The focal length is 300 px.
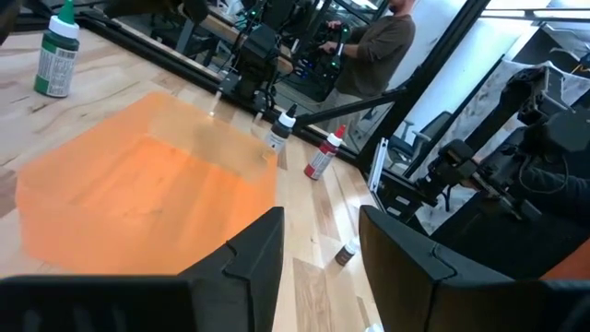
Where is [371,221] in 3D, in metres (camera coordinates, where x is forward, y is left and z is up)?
(0.090, -0.022, -0.016)

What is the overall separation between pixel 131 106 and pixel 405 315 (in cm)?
37.5

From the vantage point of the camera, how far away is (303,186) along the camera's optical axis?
0.575 metres

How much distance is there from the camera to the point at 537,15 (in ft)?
10.827

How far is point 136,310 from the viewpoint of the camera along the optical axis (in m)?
0.035

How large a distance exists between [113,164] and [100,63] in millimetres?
313

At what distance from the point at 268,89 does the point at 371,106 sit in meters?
0.267

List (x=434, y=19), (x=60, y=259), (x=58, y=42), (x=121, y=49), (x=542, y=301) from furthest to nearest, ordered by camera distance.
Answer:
(x=434, y=19) > (x=121, y=49) > (x=58, y=42) > (x=60, y=259) > (x=542, y=301)

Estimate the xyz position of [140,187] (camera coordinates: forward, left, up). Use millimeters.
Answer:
(346, 182, -22)

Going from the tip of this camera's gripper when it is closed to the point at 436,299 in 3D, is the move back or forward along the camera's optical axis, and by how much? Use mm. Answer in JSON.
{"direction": "back", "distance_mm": 53}

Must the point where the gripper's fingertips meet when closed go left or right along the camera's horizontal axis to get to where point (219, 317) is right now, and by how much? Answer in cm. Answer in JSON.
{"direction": "left", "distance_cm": 2.2}

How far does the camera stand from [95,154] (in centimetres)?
31.0

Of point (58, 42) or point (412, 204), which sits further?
point (412, 204)

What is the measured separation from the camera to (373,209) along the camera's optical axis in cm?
10.0

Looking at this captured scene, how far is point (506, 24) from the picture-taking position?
3.369 m

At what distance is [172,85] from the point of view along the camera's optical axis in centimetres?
64.5

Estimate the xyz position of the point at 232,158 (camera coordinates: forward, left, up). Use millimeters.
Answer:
(462, 99, 16)

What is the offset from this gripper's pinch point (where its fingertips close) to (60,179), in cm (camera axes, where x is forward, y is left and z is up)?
(14.7, 21.6, 1.0)

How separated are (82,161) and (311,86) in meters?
3.151

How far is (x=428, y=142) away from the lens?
10.113 ft

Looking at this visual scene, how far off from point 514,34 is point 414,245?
4.241 meters

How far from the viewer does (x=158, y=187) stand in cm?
36.1

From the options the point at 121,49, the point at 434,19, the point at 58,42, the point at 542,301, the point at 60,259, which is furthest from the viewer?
the point at 434,19

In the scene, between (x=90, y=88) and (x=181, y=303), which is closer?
(x=181, y=303)

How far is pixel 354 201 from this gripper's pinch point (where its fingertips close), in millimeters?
547

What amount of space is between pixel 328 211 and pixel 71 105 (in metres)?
0.425

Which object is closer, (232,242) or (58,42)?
(232,242)
